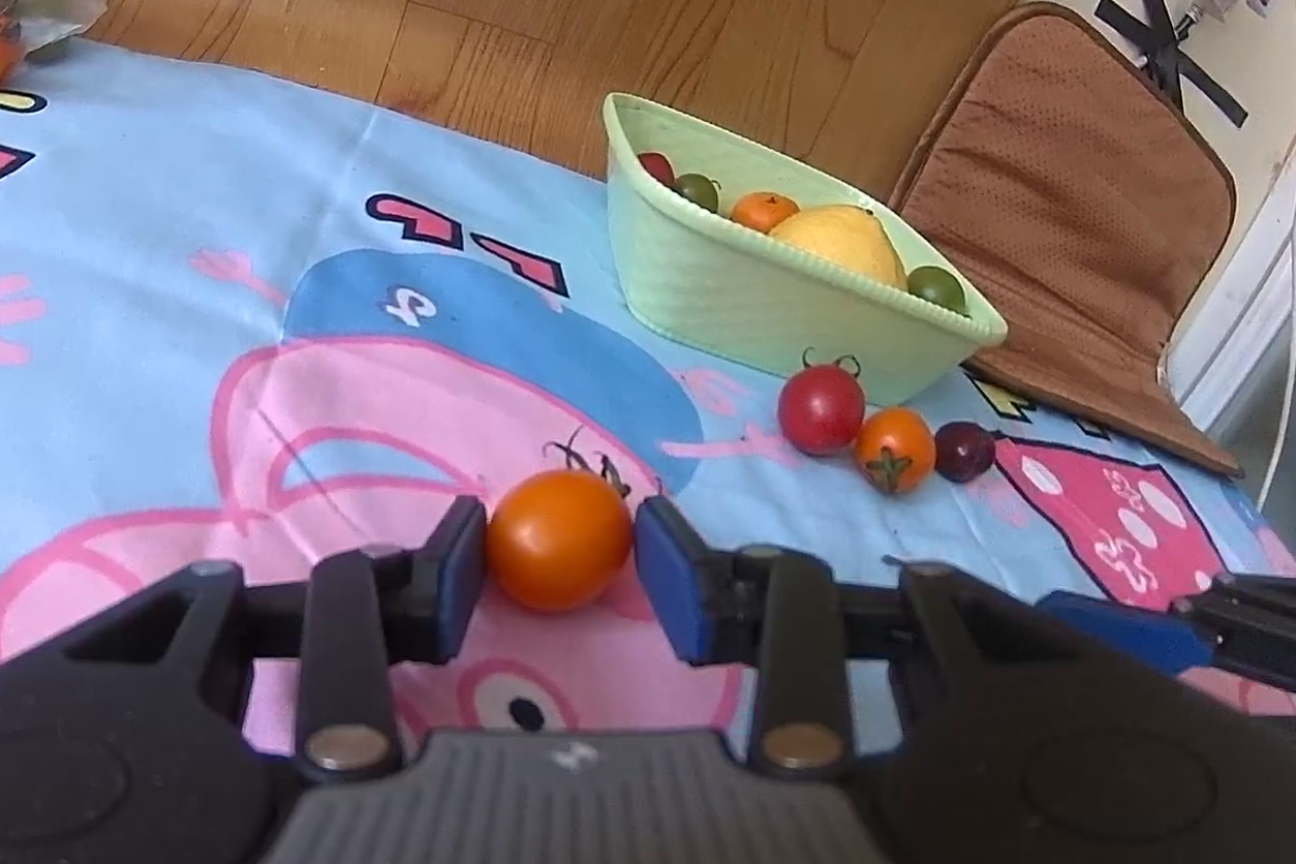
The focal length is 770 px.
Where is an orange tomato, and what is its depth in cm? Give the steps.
Pixel: (559, 541)
Edges: (524, 480), (603, 595)
Apparent size = sqrt((603 - 524)^2 + (595 - 480)^2) = 140 px
Real size: about 2.7 cm
Distance = focal length * real size / apparent size = 770 * 2.7 / 140 = 14.8 cm
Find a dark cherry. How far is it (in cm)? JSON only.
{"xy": [961, 452], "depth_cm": 26.4}
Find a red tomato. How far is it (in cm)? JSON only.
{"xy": [823, 402], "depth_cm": 23.8}
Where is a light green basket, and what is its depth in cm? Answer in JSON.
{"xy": [718, 288], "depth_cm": 26.2}
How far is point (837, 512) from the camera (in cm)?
22.7
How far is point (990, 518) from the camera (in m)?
0.257
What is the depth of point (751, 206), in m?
0.380
